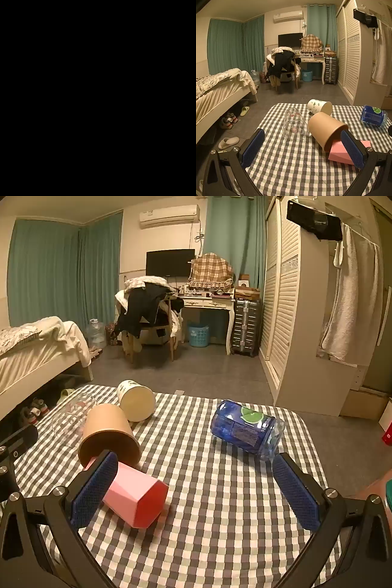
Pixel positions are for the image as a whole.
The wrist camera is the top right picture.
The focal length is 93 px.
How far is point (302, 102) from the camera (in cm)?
155.0
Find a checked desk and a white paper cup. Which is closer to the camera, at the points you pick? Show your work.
Checked desk: pixel (290, 166), depth ~ 18.8 cm
White paper cup: pixel (319, 106), depth ~ 31.9 cm
Comparison: 18.8 < 31.9
Answer: checked desk
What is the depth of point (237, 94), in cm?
107.1
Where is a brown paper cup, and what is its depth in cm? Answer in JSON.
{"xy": [325, 128], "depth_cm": 20.6}
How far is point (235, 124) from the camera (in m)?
1.020
